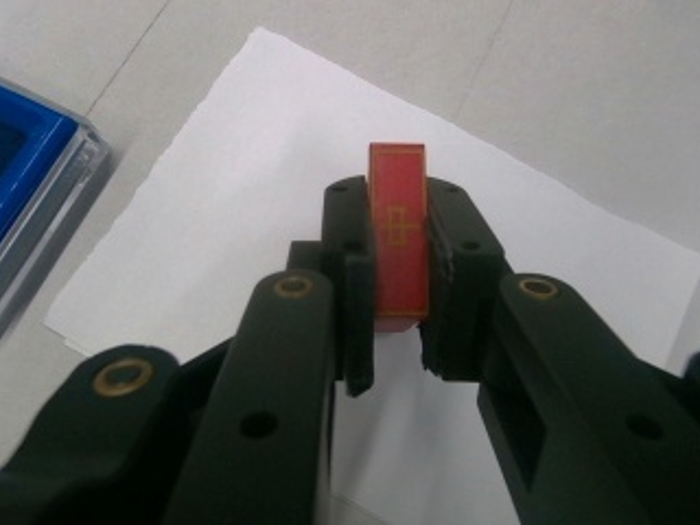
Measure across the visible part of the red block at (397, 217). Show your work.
Real span ≈ 3.5 cm
Opposite edges: (396, 142), (400, 315)
Apparent span = √((400 − 396)² + (315 − 142)²) = 173 px
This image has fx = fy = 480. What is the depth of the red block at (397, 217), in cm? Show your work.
Distance from the camera = focal length × real span ÷ apparent span = 480 × 3.5 ÷ 173 = 9.7 cm
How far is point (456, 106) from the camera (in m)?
0.141
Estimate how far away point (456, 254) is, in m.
0.082
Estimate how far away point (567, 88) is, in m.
0.146
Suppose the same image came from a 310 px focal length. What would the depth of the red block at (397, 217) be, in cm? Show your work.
Distance from the camera = focal length × real span ÷ apparent span = 310 × 3.5 ÷ 173 = 6.3 cm
